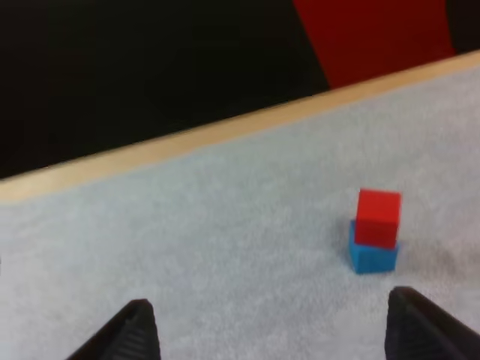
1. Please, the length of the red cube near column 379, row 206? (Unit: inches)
2.1
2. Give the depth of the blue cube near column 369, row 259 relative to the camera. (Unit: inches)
17.8
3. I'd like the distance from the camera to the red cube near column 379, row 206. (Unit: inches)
17.1
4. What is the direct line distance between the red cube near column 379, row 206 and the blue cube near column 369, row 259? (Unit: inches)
2.2
